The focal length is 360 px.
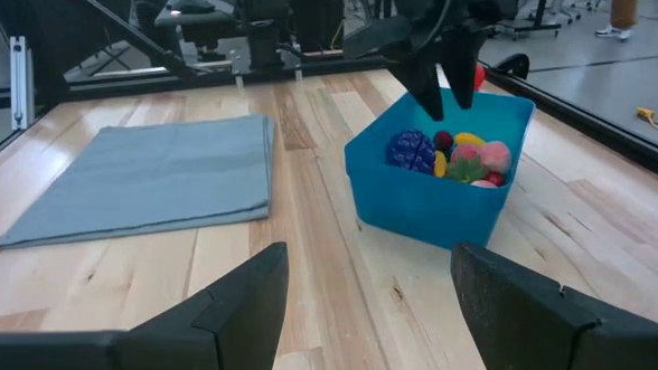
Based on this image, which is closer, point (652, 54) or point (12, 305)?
point (12, 305)

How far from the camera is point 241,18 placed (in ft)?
2.061

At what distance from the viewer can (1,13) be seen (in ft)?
1.793

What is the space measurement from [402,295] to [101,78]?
686 millimetres

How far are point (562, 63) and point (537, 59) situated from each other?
224 millimetres

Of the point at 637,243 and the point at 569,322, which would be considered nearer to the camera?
the point at 569,322

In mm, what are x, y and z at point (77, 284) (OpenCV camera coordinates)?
(-189, 75, 272)

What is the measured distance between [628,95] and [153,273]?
3.541m

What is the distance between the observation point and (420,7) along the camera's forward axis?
317 millimetres

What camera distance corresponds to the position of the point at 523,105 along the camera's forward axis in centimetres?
36.0

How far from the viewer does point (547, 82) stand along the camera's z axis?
3.032 m

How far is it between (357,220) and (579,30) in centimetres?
541.1

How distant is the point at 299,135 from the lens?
472mm

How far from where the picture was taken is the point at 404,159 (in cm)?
33.9

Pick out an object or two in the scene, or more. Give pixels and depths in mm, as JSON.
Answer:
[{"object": "tupperware", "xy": [424, 207], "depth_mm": 269}]

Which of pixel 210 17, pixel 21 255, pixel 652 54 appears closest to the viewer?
pixel 21 255

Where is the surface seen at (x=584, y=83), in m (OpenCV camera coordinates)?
(2.135, -0.849, 2.971)

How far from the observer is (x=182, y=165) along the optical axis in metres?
0.410
